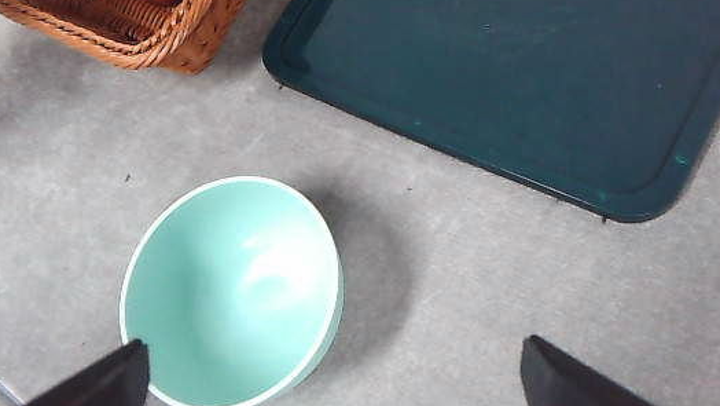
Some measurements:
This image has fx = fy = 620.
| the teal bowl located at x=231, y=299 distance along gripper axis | 0.215 m |
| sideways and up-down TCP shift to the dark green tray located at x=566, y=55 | Right: 0.130 m; up: 0.026 m |
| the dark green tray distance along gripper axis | 0.253 m |
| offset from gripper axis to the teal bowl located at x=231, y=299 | Left: 0.061 m; down: 0.109 m |
